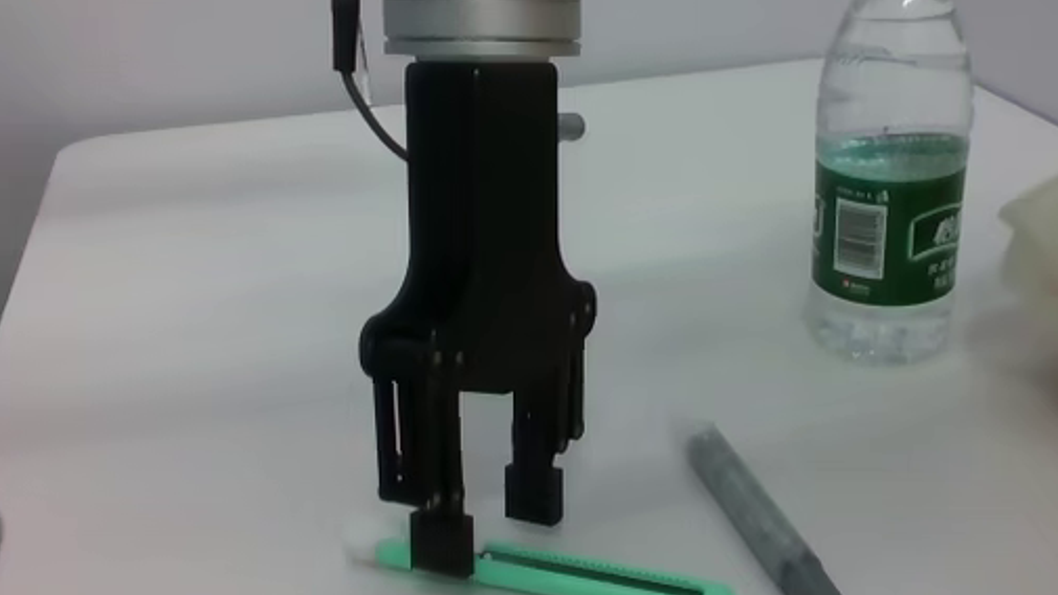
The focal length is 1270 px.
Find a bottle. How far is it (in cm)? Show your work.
Pixel: (895, 93)
Endpoints: (818, 130), (967, 138)
Apparent span = sqrt((967 - 818)^2 + (138 - 130)^2) = 149 px
True span: about 5.7 cm
Depth = focal length * true span / apparent span = 1270 * 5.7 / 149 = 48.6 cm
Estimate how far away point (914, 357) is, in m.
0.527
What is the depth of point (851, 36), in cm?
49.3
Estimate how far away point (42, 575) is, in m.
0.417
